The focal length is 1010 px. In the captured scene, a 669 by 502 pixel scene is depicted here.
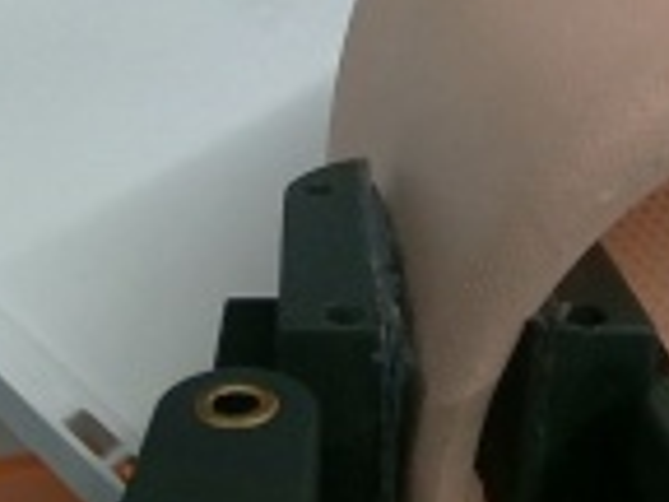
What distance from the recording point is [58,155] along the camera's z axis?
216 millimetres

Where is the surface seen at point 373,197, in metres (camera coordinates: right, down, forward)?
(0.004, -0.005, 0.098)

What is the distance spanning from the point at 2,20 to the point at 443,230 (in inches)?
7.45

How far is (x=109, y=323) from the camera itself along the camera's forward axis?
0.619 feet

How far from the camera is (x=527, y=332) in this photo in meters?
0.080

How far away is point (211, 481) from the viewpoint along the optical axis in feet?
0.213

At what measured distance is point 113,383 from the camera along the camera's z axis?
0.588 feet

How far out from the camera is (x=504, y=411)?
3.28 inches

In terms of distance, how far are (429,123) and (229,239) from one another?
0.389ft

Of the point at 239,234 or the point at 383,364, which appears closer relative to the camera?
the point at 383,364

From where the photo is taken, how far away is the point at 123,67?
24.0 centimetres

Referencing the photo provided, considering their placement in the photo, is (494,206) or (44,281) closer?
(494,206)

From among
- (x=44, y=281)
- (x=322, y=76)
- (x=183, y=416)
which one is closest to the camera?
(x=183, y=416)

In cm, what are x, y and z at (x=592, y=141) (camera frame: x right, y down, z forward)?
(1.9, -0.8, 7.4)

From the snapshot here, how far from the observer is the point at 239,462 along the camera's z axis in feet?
0.218

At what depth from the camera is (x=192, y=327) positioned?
191 millimetres

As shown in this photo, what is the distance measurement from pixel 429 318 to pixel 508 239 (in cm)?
1.1

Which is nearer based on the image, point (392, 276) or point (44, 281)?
point (392, 276)

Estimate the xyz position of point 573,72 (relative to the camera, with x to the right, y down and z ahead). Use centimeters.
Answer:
(1.9, -1.4, 7.9)

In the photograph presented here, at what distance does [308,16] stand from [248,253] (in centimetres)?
8.8

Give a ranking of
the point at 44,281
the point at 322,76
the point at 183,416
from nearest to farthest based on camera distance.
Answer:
the point at 183,416 < the point at 44,281 < the point at 322,76

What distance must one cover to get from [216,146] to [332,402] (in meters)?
0.153

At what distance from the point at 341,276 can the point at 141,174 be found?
14.0 cm
